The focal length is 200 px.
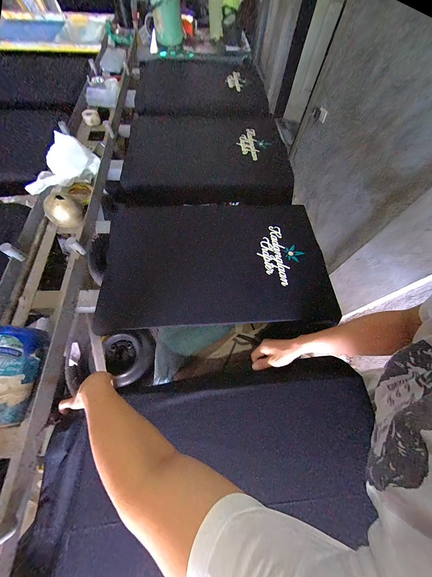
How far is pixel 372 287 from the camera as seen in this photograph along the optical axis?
1121 millimetres

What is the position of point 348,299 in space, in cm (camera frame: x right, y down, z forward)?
(87.5, 7.2, 130.4)

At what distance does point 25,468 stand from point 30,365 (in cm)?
18.0

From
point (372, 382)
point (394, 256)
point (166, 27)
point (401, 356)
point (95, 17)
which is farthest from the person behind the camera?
point (95, 17)

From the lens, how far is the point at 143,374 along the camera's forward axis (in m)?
0.925

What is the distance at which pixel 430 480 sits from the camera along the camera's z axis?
0.165 meters

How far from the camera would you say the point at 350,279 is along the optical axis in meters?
1.246

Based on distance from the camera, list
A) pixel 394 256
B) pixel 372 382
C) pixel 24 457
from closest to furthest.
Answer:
pixel 24 457
pixel 372 382
pixel 394 256

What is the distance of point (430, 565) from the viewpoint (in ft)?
0.415

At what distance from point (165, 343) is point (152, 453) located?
19.20 inches

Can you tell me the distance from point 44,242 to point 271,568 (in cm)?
78.7

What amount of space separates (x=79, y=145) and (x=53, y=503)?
893mm

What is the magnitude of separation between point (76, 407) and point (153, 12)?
1.878 metres

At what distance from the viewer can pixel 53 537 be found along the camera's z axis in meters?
0.348

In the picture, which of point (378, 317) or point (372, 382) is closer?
point (378, 317)

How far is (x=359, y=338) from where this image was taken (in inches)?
17.45

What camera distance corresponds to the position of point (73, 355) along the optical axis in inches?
35.73

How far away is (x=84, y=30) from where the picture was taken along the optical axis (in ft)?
4.184

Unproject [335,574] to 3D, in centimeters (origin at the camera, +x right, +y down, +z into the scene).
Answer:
(7.8, 18.6, 12.8)

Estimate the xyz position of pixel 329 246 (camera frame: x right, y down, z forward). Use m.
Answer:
(0.861, -0.319, 1.498)

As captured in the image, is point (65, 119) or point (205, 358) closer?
point (205, 358)

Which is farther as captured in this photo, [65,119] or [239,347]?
[65,119]

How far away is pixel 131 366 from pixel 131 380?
5.9 centimetres
